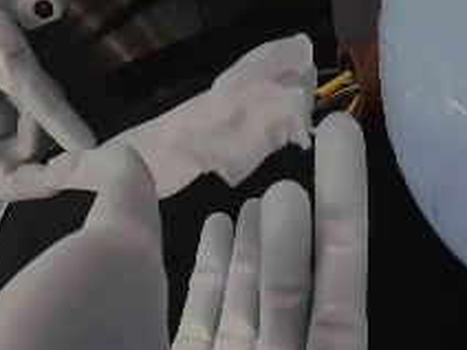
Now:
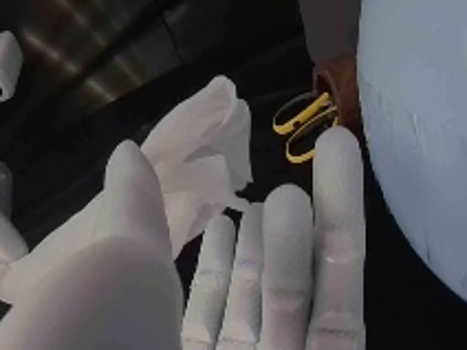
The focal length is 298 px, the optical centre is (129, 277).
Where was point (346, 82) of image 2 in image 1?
[369, 62]
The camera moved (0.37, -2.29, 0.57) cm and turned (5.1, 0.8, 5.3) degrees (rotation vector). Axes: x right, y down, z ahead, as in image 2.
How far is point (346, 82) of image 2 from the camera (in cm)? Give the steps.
In image 1: (369, 62)
Lens distortion: too large to triangulate
Depth ≈ 27.7 cm
